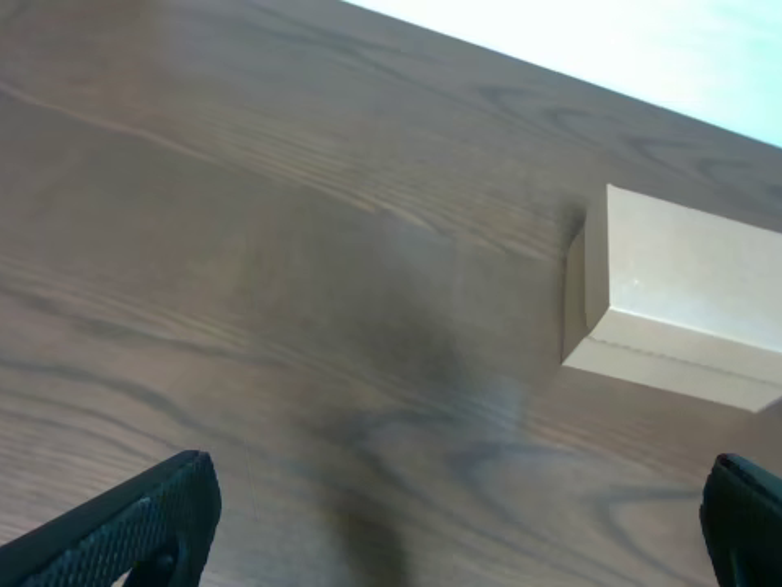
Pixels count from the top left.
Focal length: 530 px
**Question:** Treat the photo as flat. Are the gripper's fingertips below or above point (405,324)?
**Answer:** below

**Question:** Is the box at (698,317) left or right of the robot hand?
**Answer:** right

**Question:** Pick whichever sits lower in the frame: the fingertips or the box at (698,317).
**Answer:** the fingertips

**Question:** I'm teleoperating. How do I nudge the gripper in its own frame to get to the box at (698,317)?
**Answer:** 7.2 inches right / 4.7 inches down / 11.1 inches forward

